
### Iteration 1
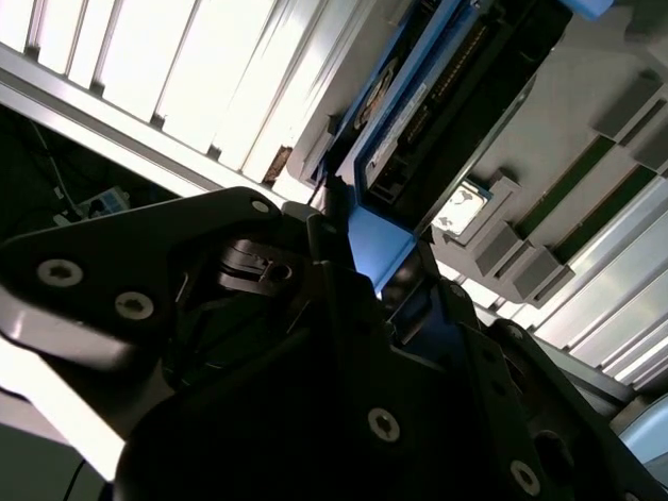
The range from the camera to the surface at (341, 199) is 13 cm.
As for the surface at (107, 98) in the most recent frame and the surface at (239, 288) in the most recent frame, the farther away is the surface at (107, 98) in the most recent frame.

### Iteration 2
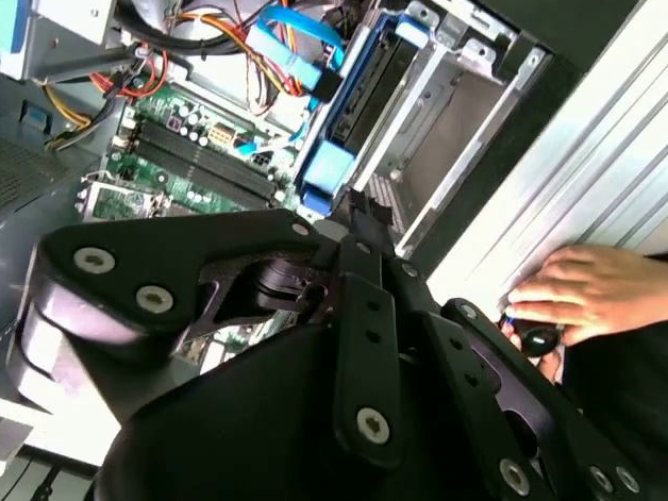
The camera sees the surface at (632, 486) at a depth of 8 cm.
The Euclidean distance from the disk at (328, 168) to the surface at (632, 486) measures 20 cm.

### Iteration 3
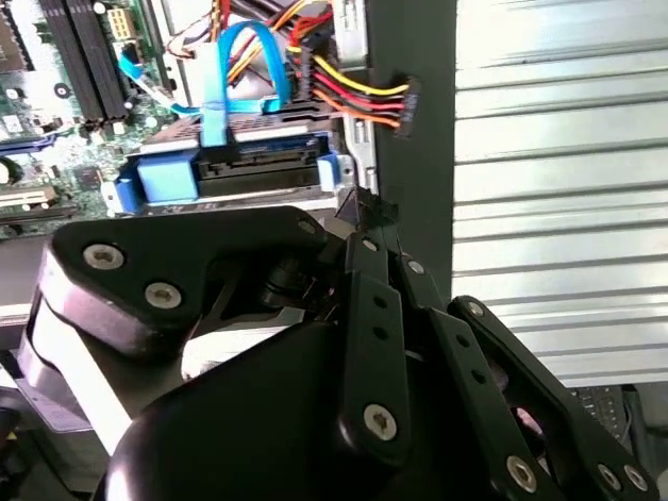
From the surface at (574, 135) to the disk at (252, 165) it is 30 cm.

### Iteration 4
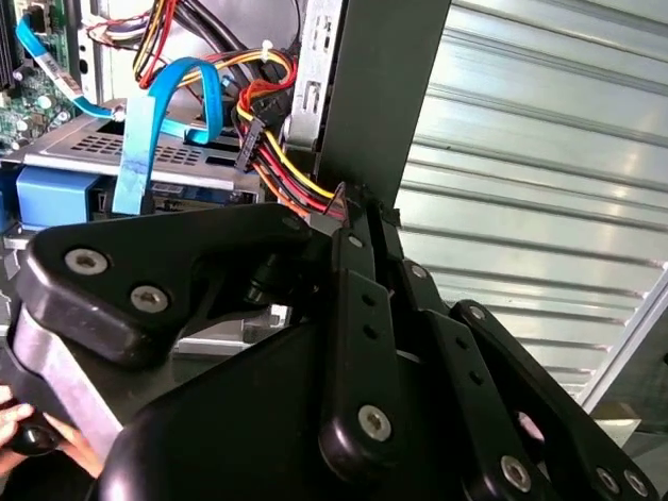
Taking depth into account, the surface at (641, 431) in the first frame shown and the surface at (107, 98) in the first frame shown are 47 cm apart.

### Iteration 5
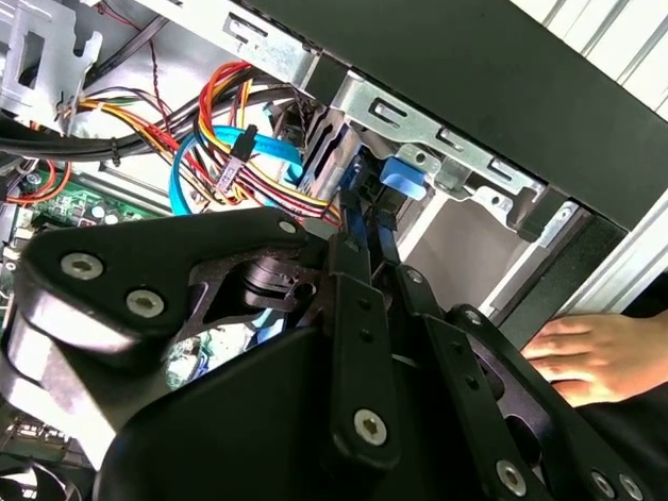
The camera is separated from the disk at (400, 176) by 15 cm.
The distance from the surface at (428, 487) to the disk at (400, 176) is 10 cm.
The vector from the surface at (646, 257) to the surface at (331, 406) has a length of 45 cm.
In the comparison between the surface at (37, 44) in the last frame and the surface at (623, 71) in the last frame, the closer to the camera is the surface at (37, 44) in the last frame.
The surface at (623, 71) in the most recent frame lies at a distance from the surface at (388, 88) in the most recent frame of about 28 cm.
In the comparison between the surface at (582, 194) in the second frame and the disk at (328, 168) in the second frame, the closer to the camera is the disk at (328, 168) in the second frame.
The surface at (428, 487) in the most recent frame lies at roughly 7 cm from the camera.
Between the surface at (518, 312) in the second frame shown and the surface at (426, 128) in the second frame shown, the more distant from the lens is the surface at (518, 312) in the second frame shown.
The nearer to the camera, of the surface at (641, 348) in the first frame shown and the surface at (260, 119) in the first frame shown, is the surface at (260, 119) in the first frame shown.
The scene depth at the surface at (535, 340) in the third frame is 48 cm.
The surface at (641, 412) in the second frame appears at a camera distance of 49 cm.
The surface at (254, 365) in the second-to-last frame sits 7 cm from the camera.
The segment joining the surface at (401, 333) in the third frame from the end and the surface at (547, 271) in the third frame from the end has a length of 40 cm.
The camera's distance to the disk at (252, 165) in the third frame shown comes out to 22 cm.
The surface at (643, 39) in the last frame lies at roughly 30 cm from the camera.
